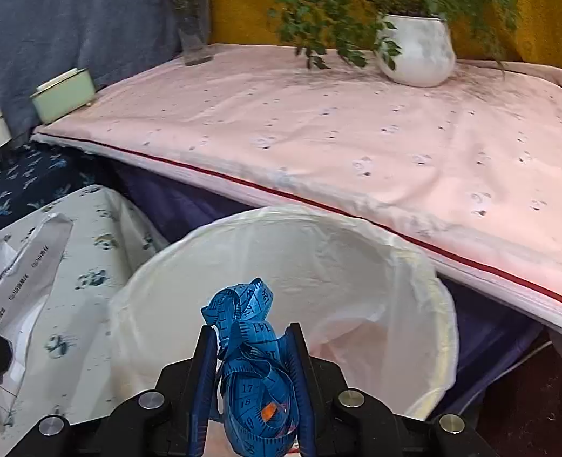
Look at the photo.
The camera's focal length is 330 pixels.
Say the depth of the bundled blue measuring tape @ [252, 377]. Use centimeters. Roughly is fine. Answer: 10
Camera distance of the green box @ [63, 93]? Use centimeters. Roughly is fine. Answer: 76
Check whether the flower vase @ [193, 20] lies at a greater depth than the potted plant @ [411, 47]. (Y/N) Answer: Y
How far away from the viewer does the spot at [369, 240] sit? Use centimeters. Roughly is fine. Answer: 28
